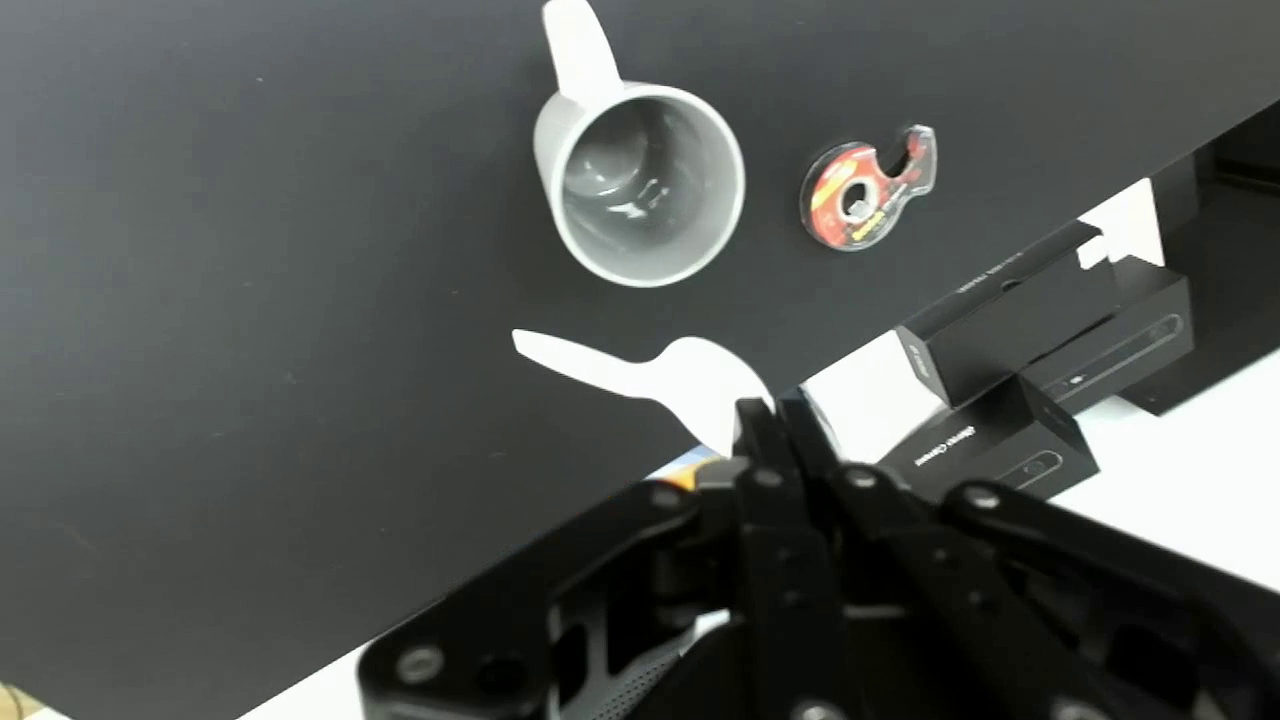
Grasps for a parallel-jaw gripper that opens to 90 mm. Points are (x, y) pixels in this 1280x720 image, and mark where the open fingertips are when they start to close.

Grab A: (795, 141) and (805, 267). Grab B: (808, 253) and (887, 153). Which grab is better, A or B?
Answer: B

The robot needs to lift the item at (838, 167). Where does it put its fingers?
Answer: [[853, 122], [875, 247]]

